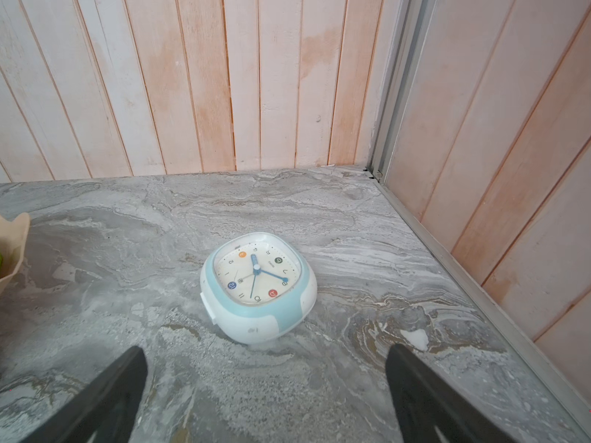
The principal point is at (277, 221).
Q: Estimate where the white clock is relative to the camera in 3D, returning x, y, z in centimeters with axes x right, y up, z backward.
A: (-0.9, -5.1, -22.2)
